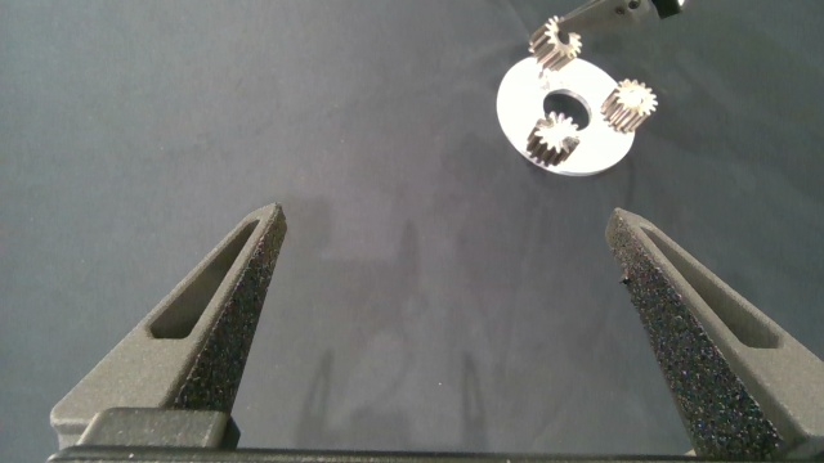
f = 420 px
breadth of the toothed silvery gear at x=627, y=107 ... 22mm.
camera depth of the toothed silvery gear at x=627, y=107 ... 227mm.
